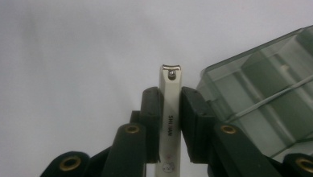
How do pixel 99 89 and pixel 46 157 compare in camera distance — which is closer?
pixel 46 157

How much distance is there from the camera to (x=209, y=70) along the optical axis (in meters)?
0.161

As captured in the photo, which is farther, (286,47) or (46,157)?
(286,47)

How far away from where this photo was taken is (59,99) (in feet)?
0.604

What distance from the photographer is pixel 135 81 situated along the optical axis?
198mm

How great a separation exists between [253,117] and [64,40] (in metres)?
0.239

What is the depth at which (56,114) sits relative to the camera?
17.7 centimetres

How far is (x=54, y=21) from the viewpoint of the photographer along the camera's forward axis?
228 millimetres

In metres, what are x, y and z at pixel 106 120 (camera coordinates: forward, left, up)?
(0.177, 0.051, -0.032)

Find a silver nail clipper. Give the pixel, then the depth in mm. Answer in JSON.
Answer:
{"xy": [168, 129], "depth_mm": 88}

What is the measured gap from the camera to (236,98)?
195 millimetres

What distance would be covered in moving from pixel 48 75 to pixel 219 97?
0.184m

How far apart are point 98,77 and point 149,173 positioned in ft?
0.376

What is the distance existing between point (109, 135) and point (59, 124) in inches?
2.08

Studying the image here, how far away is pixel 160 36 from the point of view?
0.748 ft

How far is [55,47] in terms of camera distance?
0.211m

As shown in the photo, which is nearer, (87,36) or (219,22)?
(87,36)

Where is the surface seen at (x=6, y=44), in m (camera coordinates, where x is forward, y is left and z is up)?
(0.209, 0.184, 0.054)
